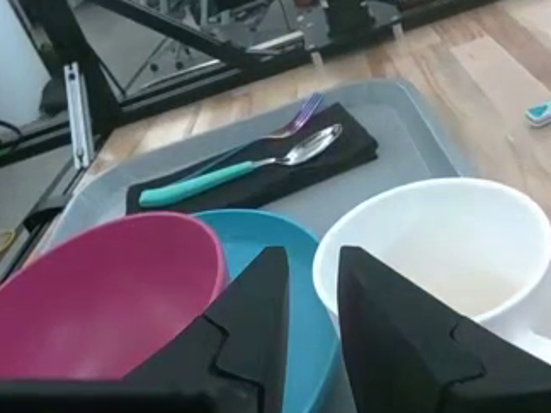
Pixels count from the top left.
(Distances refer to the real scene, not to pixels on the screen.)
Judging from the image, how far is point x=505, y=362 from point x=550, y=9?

65.2 centimeters

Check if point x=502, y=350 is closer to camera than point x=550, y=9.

Yes

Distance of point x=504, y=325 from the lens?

17.8 centimeters

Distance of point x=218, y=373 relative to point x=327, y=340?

24.8 centimeters

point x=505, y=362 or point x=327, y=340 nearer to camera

Point x=505, y=362

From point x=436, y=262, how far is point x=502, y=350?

18.7 centimeters

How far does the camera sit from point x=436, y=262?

24.8 centimeters

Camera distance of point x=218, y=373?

6.0 centimeters

